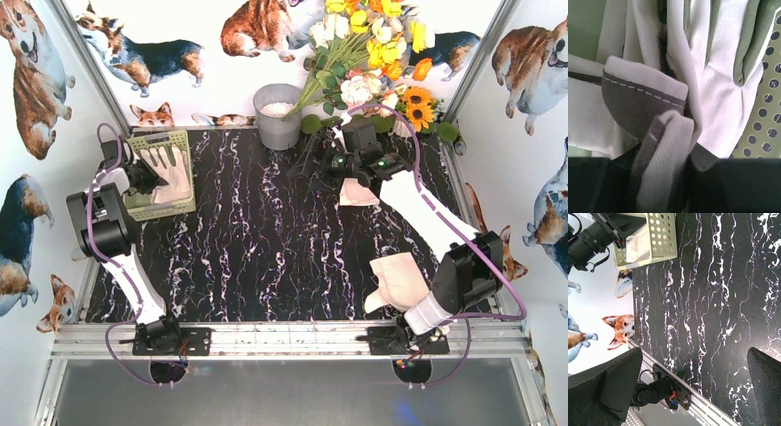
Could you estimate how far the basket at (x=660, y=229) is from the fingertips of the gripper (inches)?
15.0

